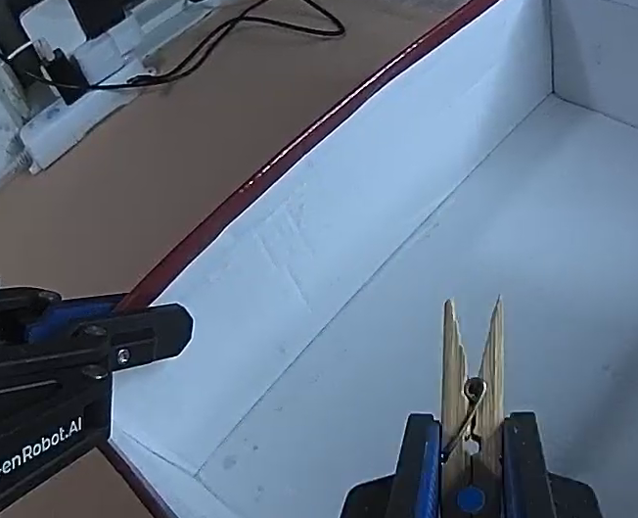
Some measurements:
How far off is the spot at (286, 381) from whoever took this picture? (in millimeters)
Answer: approximately 280 mm
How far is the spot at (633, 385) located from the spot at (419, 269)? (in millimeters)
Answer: approximately 118 mm
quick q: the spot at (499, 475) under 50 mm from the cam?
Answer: nope
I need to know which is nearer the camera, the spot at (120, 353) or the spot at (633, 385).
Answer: the spot at (120, 353)
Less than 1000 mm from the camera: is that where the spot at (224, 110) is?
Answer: yep
